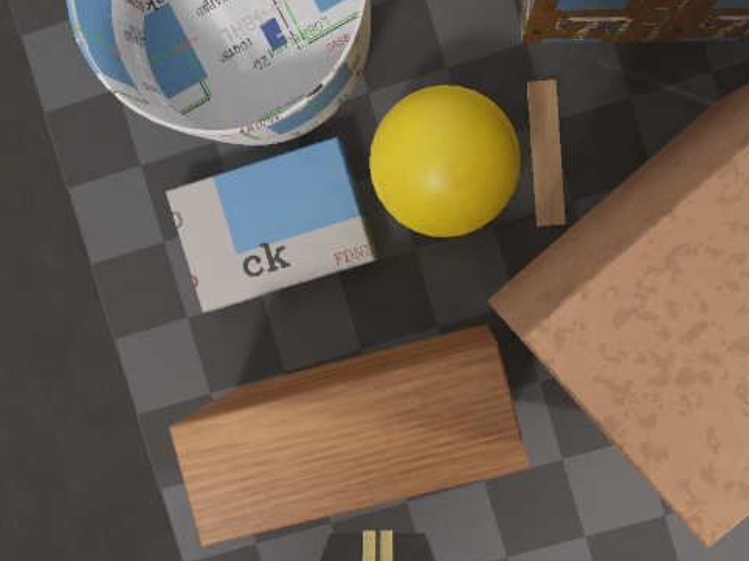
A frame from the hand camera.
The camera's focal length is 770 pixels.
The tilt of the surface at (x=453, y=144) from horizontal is 9°.
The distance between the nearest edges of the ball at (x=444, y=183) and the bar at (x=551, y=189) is 1.9 centimeters.
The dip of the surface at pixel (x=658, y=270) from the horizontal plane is 0°.
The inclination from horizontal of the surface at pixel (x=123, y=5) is 84°.
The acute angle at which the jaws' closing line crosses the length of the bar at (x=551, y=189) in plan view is 85°.
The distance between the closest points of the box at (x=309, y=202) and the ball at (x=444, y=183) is 1.3 centimeters.
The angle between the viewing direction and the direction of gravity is 6°.
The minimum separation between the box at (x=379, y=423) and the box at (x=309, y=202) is 4.0 centimeters.
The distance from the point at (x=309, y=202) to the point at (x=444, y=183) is 7.6 centimeters.
